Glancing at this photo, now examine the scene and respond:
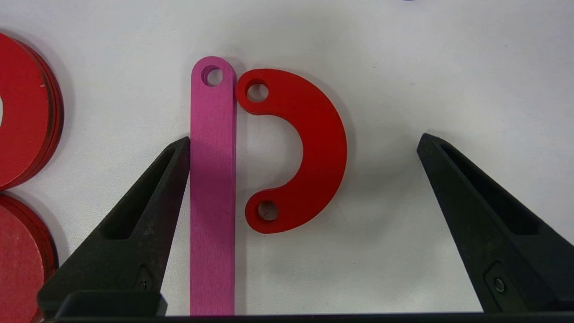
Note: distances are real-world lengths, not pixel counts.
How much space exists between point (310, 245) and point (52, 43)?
0.489 ft

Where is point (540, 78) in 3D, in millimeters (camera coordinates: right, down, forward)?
(112, -35, 125)

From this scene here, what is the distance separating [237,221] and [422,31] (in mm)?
117

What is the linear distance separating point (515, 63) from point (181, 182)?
15.0 cm

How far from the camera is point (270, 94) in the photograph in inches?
4.73

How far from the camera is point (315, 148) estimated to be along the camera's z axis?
11.9cm

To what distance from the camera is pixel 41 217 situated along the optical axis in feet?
0.431

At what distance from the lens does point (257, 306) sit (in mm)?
130

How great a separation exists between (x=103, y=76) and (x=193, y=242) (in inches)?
3.33

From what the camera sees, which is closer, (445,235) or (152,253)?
(152,253)

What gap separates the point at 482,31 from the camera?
0.126 meters

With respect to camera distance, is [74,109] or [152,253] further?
[74,109]

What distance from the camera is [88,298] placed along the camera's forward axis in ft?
0.190

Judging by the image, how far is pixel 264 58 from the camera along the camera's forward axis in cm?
12.8

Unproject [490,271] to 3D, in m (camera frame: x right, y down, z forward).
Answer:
(0.056, 0.031, 0.078)

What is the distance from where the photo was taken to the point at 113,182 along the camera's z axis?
130 millimetres

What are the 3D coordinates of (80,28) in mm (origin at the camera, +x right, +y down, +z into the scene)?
(-93, -59, 130)

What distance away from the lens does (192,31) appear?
0.129 m

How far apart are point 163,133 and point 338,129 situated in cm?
7.7

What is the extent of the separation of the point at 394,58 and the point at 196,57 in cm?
8.8

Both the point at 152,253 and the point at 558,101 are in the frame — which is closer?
the point at 152,253
